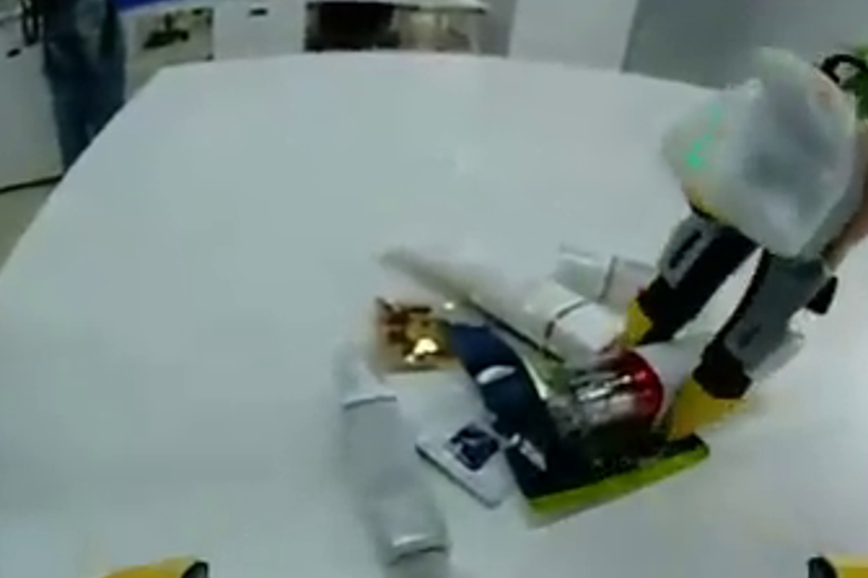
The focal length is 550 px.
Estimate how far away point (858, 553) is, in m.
0.248
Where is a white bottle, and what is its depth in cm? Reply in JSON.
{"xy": [379, 452], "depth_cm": 23.6}
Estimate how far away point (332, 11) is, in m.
2.661
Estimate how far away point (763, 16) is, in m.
2.359
